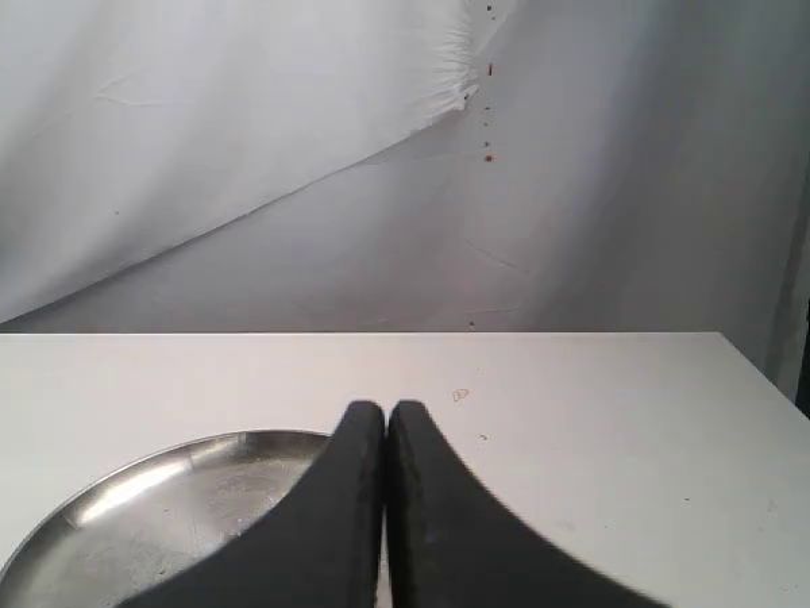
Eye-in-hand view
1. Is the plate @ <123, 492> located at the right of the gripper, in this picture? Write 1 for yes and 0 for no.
0
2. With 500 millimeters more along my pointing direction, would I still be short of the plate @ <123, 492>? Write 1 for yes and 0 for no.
0
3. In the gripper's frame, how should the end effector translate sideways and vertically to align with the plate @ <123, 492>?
left by 170 millimeters; down by 209 millimeters
